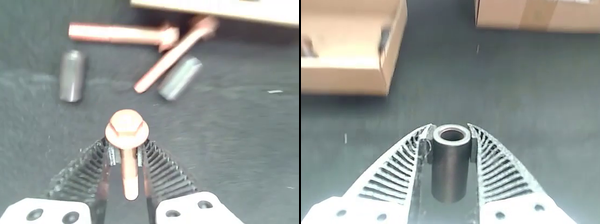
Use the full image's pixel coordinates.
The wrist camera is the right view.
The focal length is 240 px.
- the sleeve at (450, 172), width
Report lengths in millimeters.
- 19 mm
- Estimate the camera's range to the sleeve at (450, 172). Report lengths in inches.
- 4.7 in
